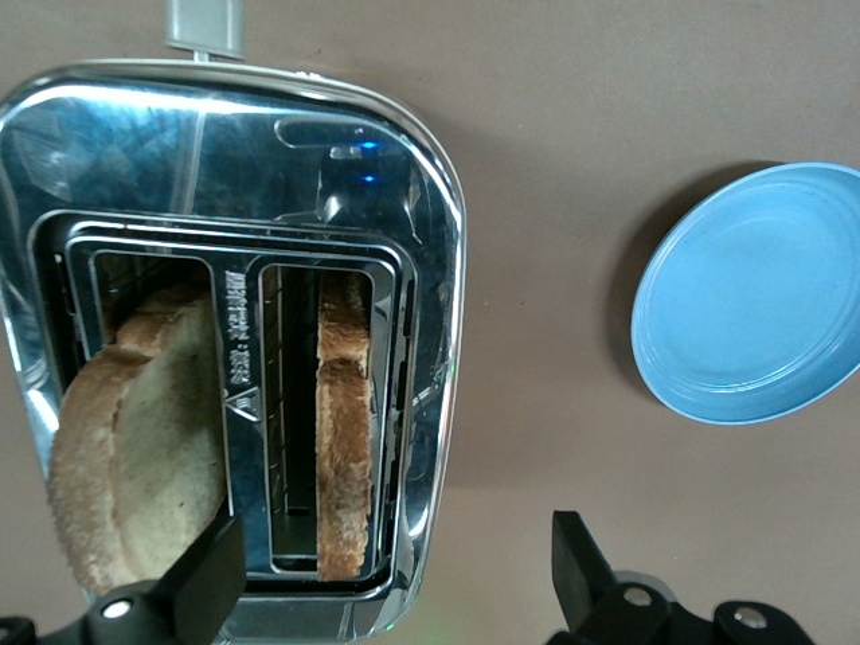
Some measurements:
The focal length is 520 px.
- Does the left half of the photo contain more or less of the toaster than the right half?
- More
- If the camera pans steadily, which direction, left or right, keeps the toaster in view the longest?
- Left
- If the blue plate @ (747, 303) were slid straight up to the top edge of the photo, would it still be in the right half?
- Yes
